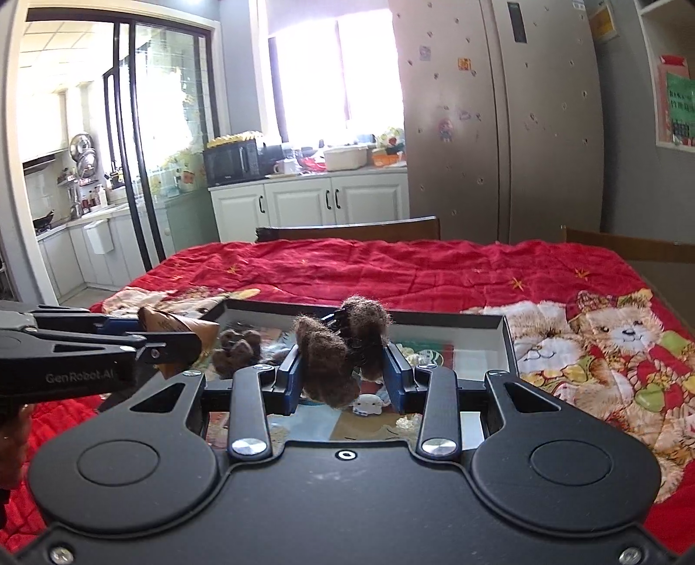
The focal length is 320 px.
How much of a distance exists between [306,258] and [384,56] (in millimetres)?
1894

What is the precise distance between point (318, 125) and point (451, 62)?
126.3 cm

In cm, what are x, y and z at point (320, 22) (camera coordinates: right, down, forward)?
(-17.3, -176.9, 177.2)

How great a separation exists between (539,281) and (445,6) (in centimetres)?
124.4

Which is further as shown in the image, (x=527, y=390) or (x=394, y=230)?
(x=394, y=230)

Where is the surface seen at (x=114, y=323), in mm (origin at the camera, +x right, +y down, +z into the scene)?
(-155, 33, 176)

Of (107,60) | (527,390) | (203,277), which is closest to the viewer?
(527,390)

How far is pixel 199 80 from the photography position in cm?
194.1

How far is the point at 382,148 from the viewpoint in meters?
1.793

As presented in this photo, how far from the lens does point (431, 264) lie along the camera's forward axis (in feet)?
1.618

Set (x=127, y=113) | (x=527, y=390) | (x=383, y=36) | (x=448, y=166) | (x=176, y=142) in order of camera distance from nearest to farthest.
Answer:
(x=527, y=390)
(x=448, y=166)
(x=127, y=113)
(x=383, y=36)
(x=176, y=142)

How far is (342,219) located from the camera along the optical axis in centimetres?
184.4

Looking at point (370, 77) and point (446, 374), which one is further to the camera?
point (370, 77)

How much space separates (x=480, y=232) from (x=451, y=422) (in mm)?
1371

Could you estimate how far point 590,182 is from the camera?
105.1 cm

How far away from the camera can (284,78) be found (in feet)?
6.711

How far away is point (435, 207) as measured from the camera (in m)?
1.324

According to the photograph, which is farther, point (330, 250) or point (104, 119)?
point (104, 119)

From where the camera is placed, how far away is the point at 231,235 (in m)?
2.139

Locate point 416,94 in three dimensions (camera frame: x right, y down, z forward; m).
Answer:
(0.291, -0.728, 1.149)

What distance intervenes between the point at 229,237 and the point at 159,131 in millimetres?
900

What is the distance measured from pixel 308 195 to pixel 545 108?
1349 millimetres

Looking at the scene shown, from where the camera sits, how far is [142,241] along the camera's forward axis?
65.04 inches
